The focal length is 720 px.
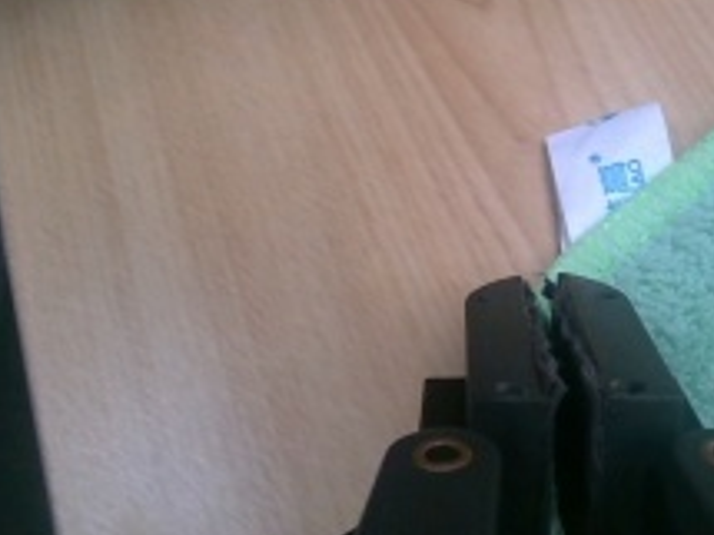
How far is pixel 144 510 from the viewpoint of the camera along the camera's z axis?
11.8 centimetres

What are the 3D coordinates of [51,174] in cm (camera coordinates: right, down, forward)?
(-5.7, -1.8, 15.0)

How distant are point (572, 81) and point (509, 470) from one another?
0.275ft

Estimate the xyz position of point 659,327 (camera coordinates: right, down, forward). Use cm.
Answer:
(4.0, 0.8, 9.1)

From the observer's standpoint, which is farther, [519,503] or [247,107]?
[247,107]

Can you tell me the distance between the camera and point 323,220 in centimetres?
13.2

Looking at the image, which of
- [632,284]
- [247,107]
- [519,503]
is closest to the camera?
[519,503]

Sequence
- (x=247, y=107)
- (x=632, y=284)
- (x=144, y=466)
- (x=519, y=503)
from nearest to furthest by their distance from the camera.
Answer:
(x=519, y=503) < (x=632, y=284) < (x=144, y=466) < (x=247, y=107)

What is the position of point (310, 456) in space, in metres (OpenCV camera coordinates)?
(-0.007, 0.030, 0.115)

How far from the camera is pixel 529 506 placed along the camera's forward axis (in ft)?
0.24

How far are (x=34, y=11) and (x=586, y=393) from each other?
14.9cm

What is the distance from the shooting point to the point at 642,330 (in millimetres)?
81

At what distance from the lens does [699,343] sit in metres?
0.09

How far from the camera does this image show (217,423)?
0.396ft

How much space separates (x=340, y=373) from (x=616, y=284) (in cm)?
4.7

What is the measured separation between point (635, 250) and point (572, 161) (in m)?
0.03

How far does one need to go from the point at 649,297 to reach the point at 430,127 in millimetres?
57

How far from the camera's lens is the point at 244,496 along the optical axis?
115 millimetres

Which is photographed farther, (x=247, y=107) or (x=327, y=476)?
(x=247, y=107)

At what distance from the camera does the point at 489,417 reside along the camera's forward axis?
2.90 inches

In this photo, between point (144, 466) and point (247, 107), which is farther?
point (247, 107)

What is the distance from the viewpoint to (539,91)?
132mm

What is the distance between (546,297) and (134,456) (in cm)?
7.1
